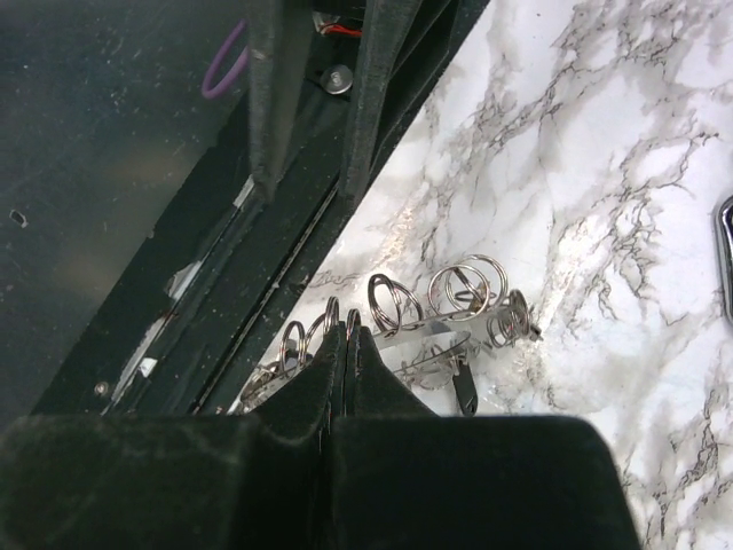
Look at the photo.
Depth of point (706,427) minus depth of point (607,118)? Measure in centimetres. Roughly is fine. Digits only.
-6
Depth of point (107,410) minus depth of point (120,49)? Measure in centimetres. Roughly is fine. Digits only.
-9
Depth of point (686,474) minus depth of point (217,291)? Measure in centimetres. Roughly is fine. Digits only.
-9
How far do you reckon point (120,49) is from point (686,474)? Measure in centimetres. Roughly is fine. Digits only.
62
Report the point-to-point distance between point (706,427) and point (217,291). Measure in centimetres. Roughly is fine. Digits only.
38
